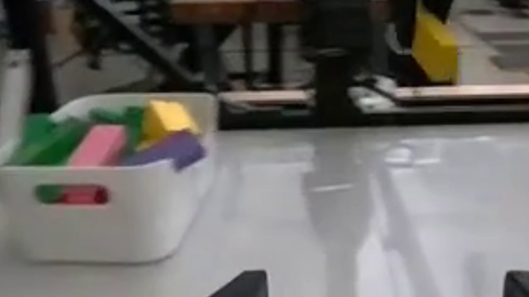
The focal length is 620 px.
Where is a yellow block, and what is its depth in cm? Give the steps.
Position in the image: (437, 55)
Opposite edges: (434, 17), (434, 80)
Size in pixels = 80 - 17 = 63 px
Actual size ≈ 4.1 cm
Distance from the camera = focal length · actual size / size in pixels = 620 · 4.1 / 63 = 40.3 cm
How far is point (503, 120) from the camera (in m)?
0.776
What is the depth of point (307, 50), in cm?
71.9
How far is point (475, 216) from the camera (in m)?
0.537
